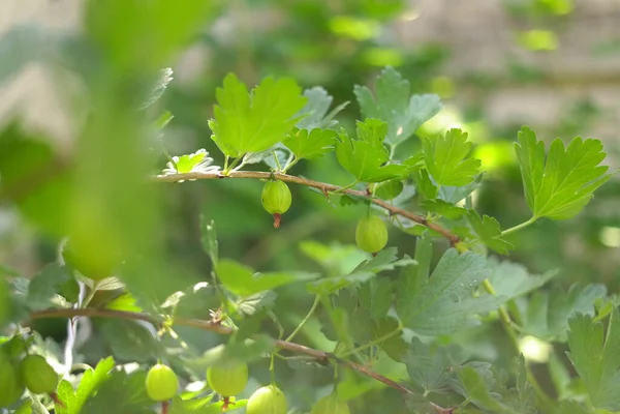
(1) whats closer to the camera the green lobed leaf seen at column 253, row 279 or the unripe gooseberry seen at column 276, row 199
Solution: the green lobed leaf
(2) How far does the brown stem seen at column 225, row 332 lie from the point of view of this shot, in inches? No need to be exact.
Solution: ~15 inches
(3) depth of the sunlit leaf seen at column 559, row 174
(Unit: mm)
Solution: ~446 millimeters
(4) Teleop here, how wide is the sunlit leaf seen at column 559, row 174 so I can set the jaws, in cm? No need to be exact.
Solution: ~4 centimeters
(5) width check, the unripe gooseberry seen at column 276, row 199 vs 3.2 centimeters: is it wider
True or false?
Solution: false
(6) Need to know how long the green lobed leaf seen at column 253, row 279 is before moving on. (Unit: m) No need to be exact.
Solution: ~0.04 meters
